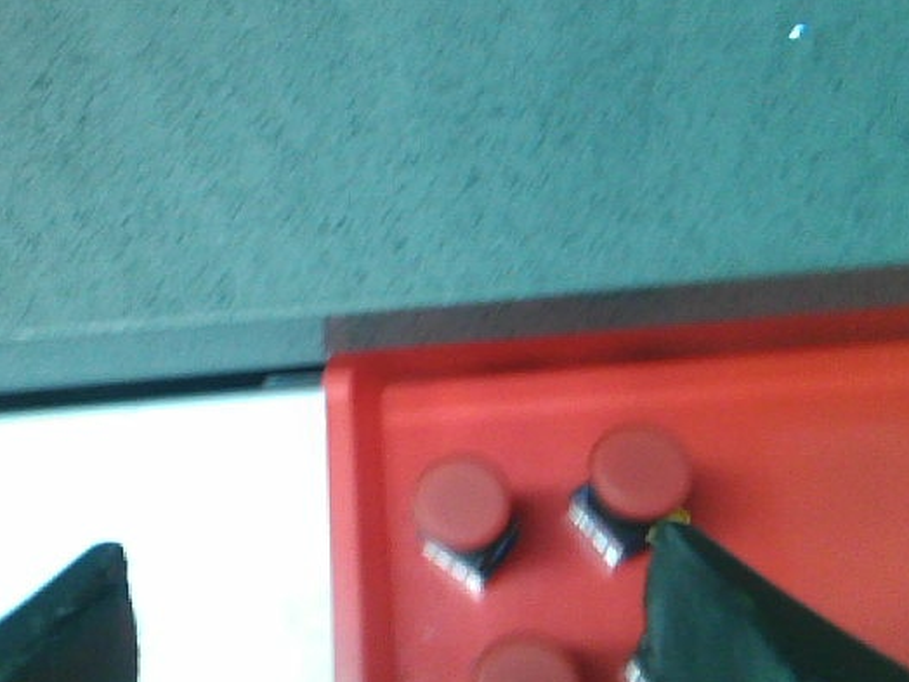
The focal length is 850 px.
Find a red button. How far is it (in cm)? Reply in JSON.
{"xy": [639, 464], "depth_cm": 32.2}
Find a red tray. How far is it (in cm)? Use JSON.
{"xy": [809, 419], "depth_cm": 39.9}
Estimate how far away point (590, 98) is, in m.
0.380
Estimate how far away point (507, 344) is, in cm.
38.8
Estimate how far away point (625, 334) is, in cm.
38.4
